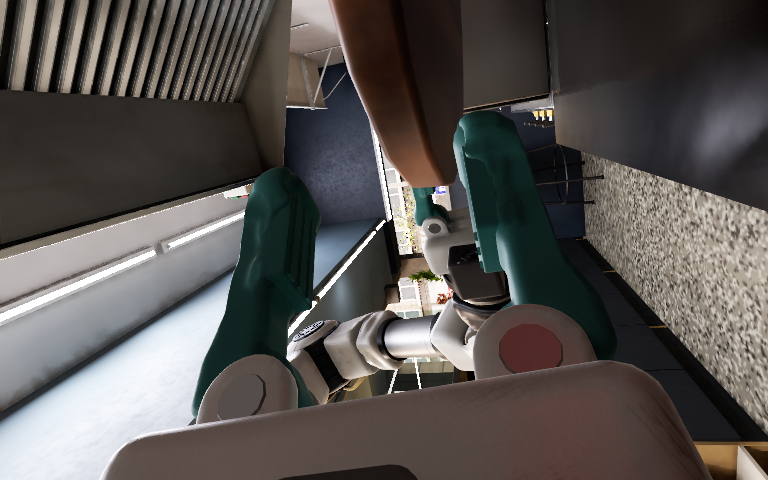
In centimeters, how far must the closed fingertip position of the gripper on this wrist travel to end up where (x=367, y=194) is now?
412.0

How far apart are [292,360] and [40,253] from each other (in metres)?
2.035

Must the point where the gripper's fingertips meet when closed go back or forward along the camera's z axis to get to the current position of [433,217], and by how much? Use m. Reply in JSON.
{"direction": "forward", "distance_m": 0.173}

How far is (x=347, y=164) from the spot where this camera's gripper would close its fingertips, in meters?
4.131

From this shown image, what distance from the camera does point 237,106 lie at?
183.4 centimetres

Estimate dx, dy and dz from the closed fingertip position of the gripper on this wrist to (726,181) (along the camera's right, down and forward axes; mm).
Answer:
(136, -4, 41)

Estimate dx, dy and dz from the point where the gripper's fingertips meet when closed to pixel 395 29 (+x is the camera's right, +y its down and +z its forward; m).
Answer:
(0.003, -0.032, -0.020)

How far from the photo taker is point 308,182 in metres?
4.308

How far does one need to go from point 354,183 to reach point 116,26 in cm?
313.5

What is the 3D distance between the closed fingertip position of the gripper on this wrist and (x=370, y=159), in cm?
406.3

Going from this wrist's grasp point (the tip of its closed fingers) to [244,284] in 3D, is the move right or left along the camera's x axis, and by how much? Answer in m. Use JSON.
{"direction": "left", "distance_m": 0.032}

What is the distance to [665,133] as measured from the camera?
0.210m

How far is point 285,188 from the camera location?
0.371ft

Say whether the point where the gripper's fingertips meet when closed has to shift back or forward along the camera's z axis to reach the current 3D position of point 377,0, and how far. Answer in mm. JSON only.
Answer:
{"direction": "back", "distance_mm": 25}

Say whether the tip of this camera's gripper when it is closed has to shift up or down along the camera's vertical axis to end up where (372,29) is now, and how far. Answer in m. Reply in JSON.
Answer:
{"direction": "up", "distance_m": 0.033}

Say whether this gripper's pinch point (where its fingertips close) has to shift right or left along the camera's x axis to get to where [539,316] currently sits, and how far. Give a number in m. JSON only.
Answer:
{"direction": "right", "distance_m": 0.026}

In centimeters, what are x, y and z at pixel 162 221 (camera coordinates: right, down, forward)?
(-142.6, -11.9, 265.7)

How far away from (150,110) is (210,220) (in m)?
1.889

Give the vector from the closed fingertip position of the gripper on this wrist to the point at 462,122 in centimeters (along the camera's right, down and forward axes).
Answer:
(2.1, -1.1, -1.6)

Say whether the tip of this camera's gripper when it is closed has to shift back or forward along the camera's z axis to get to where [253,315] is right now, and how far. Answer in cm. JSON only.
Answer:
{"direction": "back", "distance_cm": 3.3}
